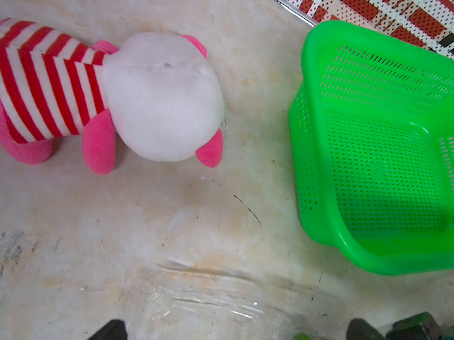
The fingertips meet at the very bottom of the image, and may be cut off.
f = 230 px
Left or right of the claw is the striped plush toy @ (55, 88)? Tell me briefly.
Confirmed: left.
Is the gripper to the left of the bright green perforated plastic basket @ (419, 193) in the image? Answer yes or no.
yes
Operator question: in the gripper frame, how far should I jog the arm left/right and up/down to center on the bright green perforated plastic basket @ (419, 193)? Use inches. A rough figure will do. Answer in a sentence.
In the end effector's frame, pointing the fingers straight at the bright green perforated plastic basket @ (419, 193) calls for a shift of 12 inches right and 3 inches down.
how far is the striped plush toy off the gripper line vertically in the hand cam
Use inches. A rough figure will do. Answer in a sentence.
The striped plush toy is 3 inches up.
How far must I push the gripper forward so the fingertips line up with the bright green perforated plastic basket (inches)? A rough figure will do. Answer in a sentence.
The bright green perforated plastic basket is 11 inches ahead.
